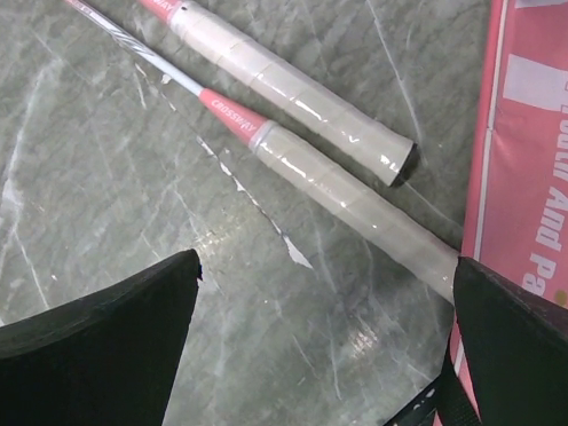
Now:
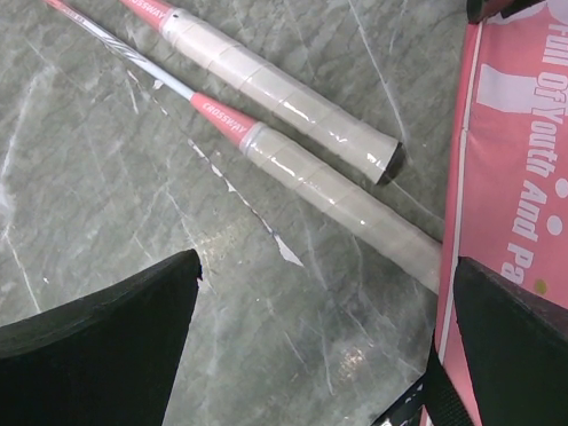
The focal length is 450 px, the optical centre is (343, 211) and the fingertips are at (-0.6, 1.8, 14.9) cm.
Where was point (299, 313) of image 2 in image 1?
[307, 316]
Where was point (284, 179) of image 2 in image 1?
[294, 180]
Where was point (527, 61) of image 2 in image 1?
[558, 53]
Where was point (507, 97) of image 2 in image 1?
[536, 93]
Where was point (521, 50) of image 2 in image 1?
[552, 41]
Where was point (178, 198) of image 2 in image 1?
[186, 196]
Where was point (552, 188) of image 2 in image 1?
out of view
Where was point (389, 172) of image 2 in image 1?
[403, 174]
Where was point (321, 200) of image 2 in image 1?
[332, 203]
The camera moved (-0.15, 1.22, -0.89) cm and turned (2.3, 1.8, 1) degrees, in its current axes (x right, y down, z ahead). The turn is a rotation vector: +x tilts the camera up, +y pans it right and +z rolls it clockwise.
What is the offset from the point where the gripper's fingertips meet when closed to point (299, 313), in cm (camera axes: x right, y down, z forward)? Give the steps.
Match in image 1: (307, 316)
Lens distortion: small
With the camera's turn undone = (307, 316) rotated by (-2.3, -1.8, -1) degrees = (294, 336)
Parallax in y = 336 - 313 = 23 px
Pixels from centre = 336 - 211 = 125 px
Depth = (focal length * move down - pixels from centre * move ahead) / parallax = (450 * 1.22 - 125 * (-0.89)) / 23 = (549 - (-111.25)) / 23 = 660.25 / 23 = 28.7 cm
Right of the camera = (x - centre x) * depth / focal length = (299 - 343) * 28.7 / 450 = -2.8 cm
Down from the camera = (y - centre y) * depth / focal length = (313 - 211) * 28.7 / 450 = 6.5 cm
Offset = (right, down, depth) - fingertips = (-2.8, 6.5, 28.7) - (-0.6, 1.8, 14.9) = (-2.2, 4.7, 13.8) cm
Between the fingers? no
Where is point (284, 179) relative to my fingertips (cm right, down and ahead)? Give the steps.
Match in image 1: (294, 180)
Lens distortion: small
With the camera's turn undone = (294, 180) rotated by (-2.3, -1.8, -1) degrees = (279, 199)
Parallax in y = 199 - 179 = 20 px
Pixels from centre = 199 - 211 = -12 px
Depth = (focal length * move down - pixels from centre * move ahead) / parallax = (450 * 1.22 - (-12) * (-0.89)) / 20 = (549 - 10.68) / 20 = 538.32 / 20 = 26.9 cm
Right of the camera = (x - centre x) * depth / focal length = (284 - 343) * 26.9 / 450 = -3.5 cm
Down from the camera = (y - centre y) * depth / focal length = (179 - 211) * 26.9 / 450 = -1.9 cm
Offset = (right, down, depth) - fingertips = (-3.5, -1.9, 26.9) - (-0.6, 1.8, 14.9) = (-2.9, -3.7, 12.0) cm
Between the fingers? no
